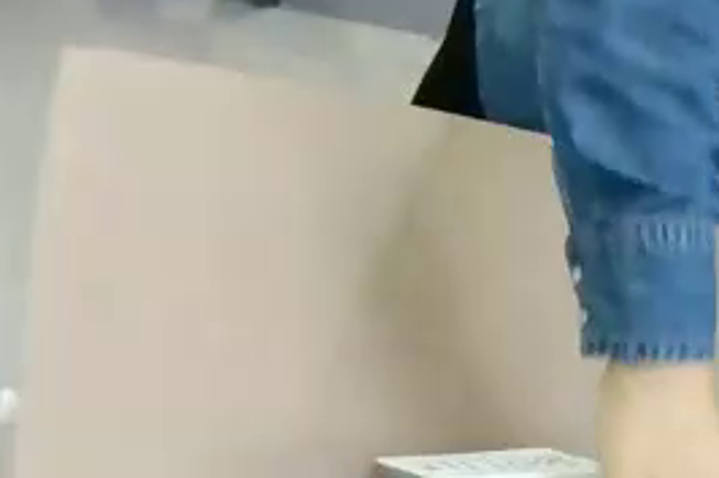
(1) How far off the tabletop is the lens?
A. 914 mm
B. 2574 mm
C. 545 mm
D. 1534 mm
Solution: C
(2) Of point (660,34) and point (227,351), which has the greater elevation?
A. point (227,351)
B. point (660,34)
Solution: B
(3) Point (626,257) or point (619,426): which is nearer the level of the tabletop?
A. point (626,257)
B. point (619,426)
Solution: B
